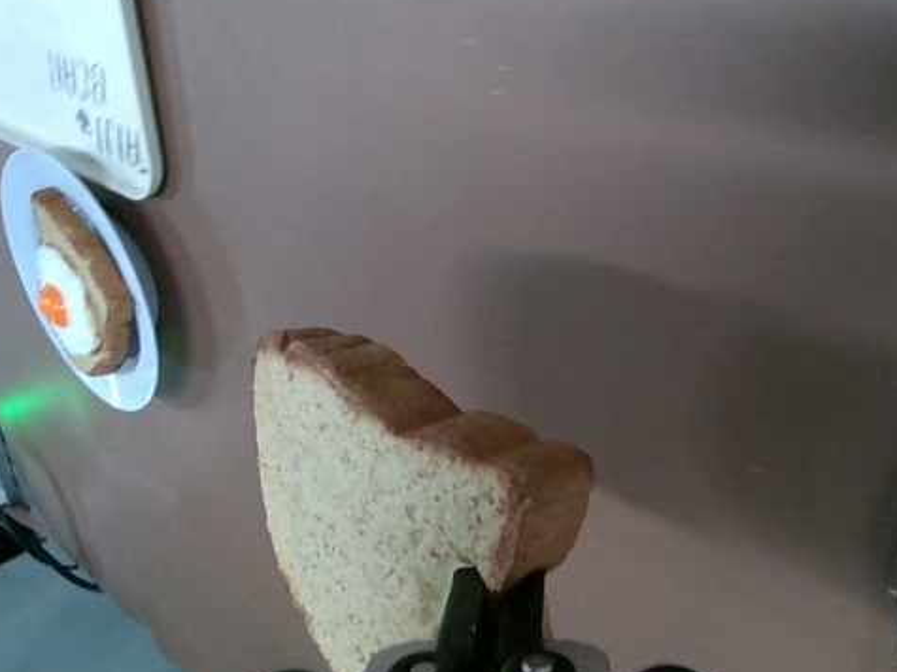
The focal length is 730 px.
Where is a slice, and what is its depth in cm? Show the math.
Pixel: (87, 308)
Edges: (32, 196), (118, 368)
Size in pixels = sqrt((118 - 32)**2 + (368 - 196)**2) = 192 px
Real size ~ 14.2 cm
Depth = focal length * real size / size in pixels = 730 * 14.2 / 192 = 54.0 cm
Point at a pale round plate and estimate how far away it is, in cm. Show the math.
Pixel: (29, 170)
Edges: (20, 149), (147, 402)
Size in pixels = sqrt((147 - 20)**2 + (402 - 149)**2) = 283 px
Real size ~ 21.3 cm
Depth = focal length * real size / size in pixels = 730 * 21.3 / 283 = 54.9 cm
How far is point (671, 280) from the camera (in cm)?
30.2
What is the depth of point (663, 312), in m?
0.31
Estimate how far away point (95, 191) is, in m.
0.57
